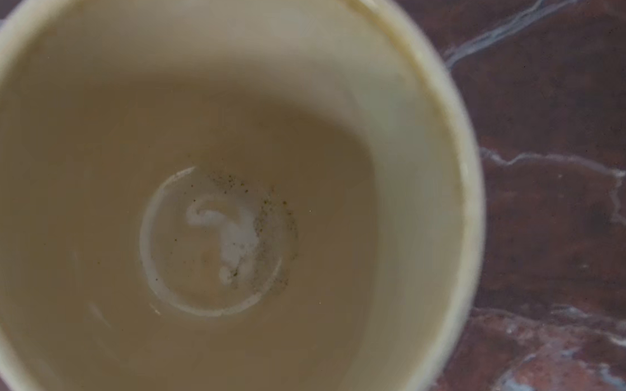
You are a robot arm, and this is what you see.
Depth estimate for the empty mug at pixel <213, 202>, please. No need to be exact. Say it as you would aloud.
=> one hundred thirty millimetres
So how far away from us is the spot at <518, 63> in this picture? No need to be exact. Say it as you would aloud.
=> one hundred fifty-nine millimetres
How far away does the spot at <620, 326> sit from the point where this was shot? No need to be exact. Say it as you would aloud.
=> one hundred forty-seven millimetres
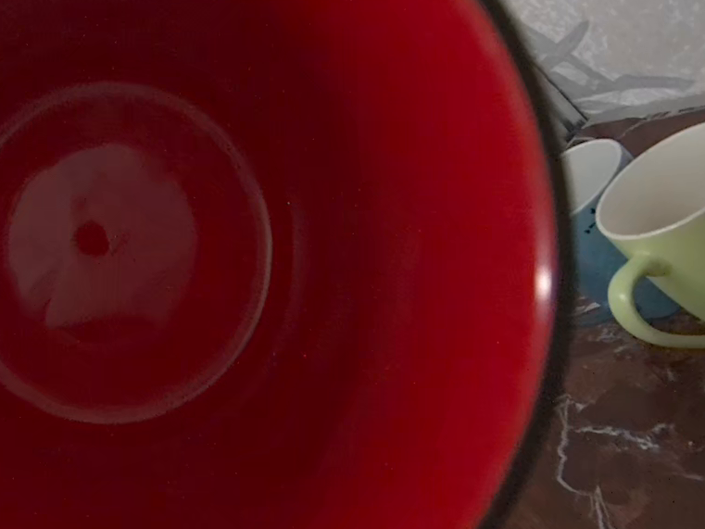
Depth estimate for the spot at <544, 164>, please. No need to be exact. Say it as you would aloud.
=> seventy-eight millimetres
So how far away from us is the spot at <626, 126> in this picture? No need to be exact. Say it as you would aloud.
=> seven hundred forty millimetres
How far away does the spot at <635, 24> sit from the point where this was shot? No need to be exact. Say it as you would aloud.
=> six hundred ninety-eight millimetres
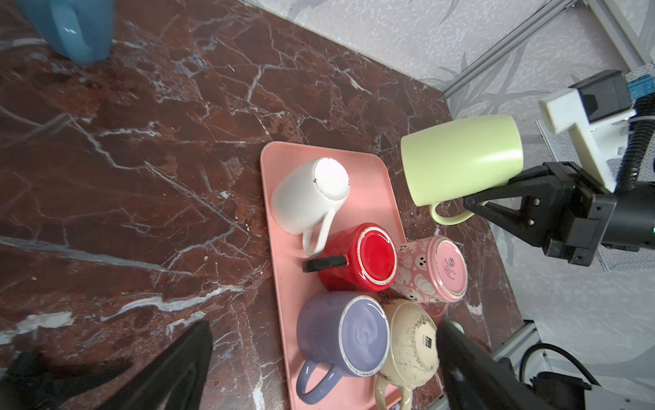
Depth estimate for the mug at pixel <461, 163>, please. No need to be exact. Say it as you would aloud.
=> two hundred thirty-three millimetres
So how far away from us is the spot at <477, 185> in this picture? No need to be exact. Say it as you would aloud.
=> two hundred forty-three millimetres
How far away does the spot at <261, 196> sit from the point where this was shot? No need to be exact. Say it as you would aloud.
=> three hundred thirty-two millimetres
